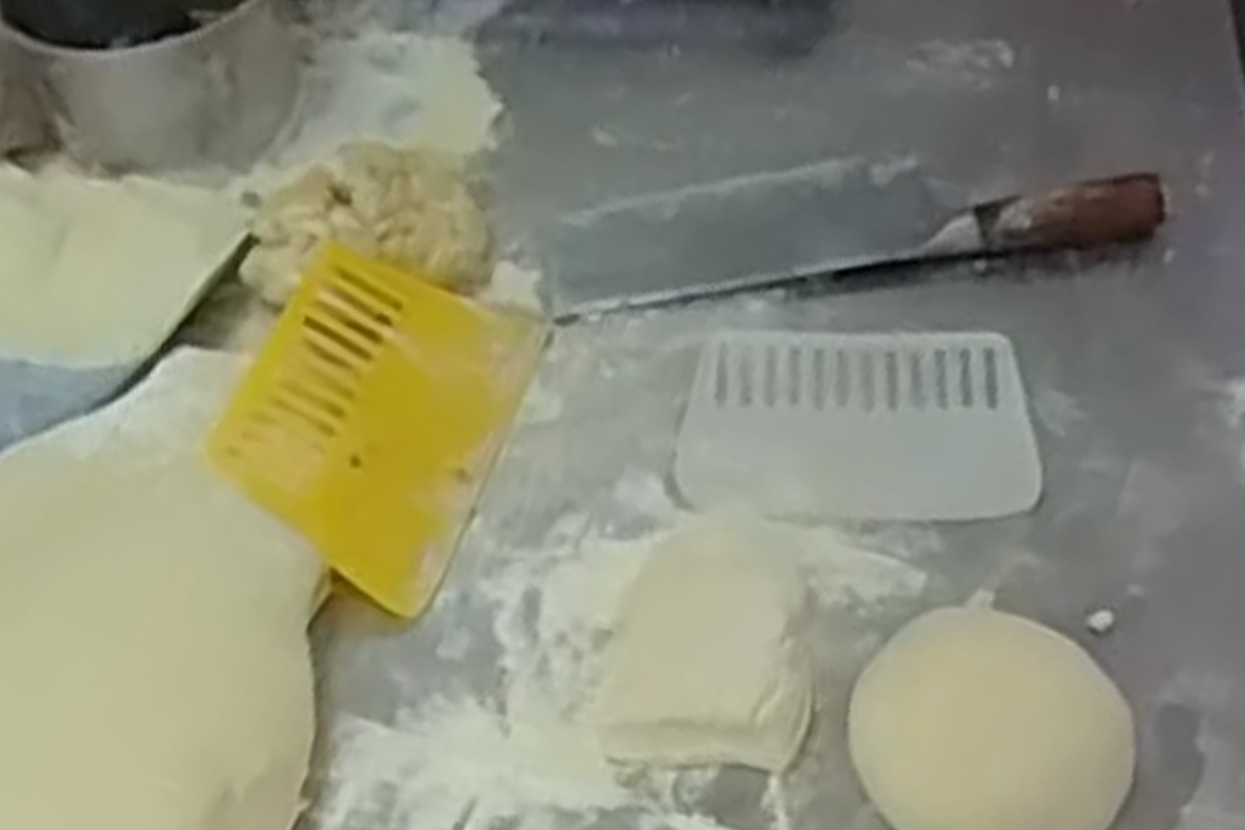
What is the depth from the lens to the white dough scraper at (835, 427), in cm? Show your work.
Edge pixels: (677, 432), (1036, 436)
Actual span across the line of sight ≈ 17.2 cm
Apparent span = √((1036 - 677)² + (436 - 432)²) = 359 px
Focal length ≈ 1640 px
Depth = focal length × actual span / apparent span = 1640 × 17.2 / 359 = 78.6 cm
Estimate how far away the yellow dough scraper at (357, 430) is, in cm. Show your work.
Edge pixels: (517, 312), (380, 609)
Actual span across the line of sight ≈ 15.3 cm
Apparent span = √((517 - 380)² + (609 - 312)²) = 327 px
Depth = focal length × actual span / apparent span = 1640 × 15.3 / 327 = 76.7 cm
